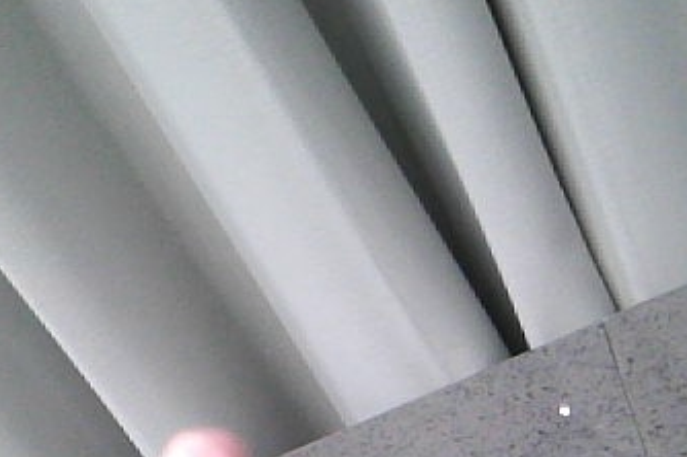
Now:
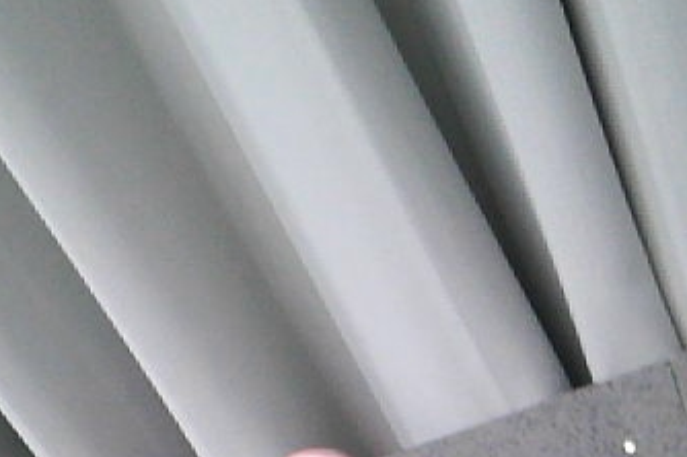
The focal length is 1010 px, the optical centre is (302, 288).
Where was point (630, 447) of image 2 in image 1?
[565, 411]
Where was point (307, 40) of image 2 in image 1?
[218, 12]
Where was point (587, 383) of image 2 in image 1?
[523, 351]
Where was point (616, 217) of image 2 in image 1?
[542, 181]
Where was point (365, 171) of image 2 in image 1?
[286, 146]
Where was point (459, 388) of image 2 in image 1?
[397, 363]
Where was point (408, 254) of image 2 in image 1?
[336, 229]
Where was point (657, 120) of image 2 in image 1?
[576, 80]
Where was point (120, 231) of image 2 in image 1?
[41, 220]
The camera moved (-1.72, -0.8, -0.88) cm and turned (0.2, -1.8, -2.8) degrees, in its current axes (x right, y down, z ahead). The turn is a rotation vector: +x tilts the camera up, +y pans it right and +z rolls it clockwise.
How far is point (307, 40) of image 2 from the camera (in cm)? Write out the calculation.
Match in image 1: (218, 12)
Lens distortion: small
With the camera's turn undone = (218, 12) rotated by (-0.2, 1.8, 2.8) degrees = (263, 13)
Parallax in x = 263 - 307 = -44 px
Pixels from centre = 263 - 302 = -39 px
Depth = (focal length * move right - pixels from centre * move ahead) / parallax = (1010 * (-1.72) - (-39) * (-0.88)) / (-44) = (-1737.2 - 34.32) / (-44) = -1771.52 / (-44) = 40.3 cm
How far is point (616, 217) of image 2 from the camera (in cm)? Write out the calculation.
Match in image 1: (542, 181)
Lens distortion: small
With the camera's turn undone = (542, 181) rotated by (-0.2, 1.8, 2.8) degrees = (581, 196)
Parallax in x = 581 - 616 = -35 px
Pixels from centre = 581 - 302 = 279 px
Depth = (focal length * move right - pixels from centre * move ahead) / parallax = (1010 * (-1.72) - 279 * (-0.88)) / (-35) = (-1737.2 - (-245.52)) / (-35) = -1491.68 / (-35) = 42.6 cm
